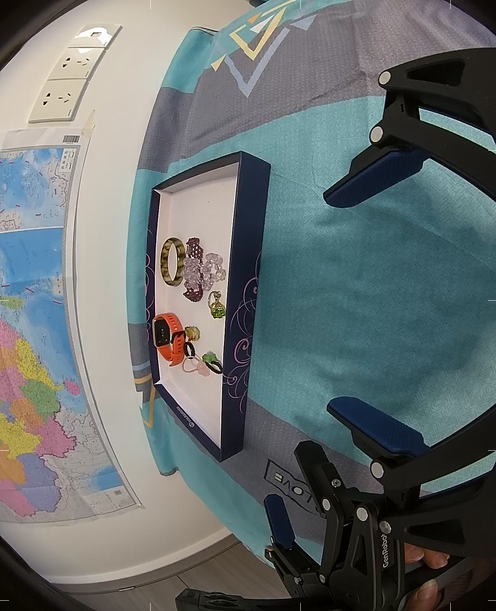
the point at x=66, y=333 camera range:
28 cm.
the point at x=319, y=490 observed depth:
9 cm.
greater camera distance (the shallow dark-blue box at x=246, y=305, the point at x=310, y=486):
The shallow dark-blue box at x=246, y=305.
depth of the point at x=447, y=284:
9 cm.
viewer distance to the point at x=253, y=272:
18 cm.
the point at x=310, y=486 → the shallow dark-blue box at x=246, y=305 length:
14 cm.
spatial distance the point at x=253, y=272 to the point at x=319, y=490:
16 cm.
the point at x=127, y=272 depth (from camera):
33 cm.
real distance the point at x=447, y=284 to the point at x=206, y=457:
38 cm.
